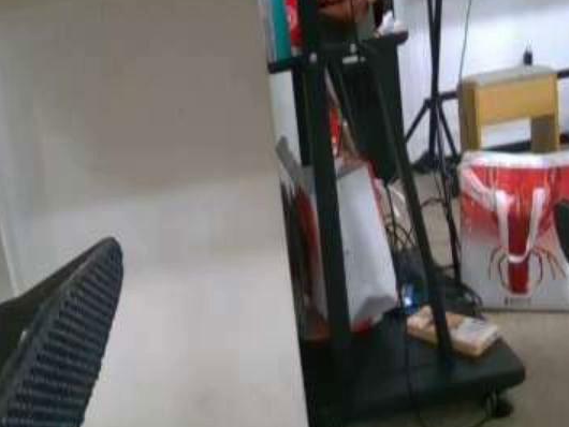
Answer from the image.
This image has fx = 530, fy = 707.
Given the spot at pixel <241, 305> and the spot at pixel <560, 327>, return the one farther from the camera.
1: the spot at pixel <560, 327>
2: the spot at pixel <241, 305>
1
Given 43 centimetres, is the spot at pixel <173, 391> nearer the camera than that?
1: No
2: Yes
1
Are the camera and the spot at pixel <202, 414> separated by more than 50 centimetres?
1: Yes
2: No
1
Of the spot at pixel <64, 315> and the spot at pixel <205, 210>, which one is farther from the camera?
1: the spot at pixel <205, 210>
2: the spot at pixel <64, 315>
1
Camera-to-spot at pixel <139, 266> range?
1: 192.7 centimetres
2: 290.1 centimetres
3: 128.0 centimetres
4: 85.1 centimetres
4
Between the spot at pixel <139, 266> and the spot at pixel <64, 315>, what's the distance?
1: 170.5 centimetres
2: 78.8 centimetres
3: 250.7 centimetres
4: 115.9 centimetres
2
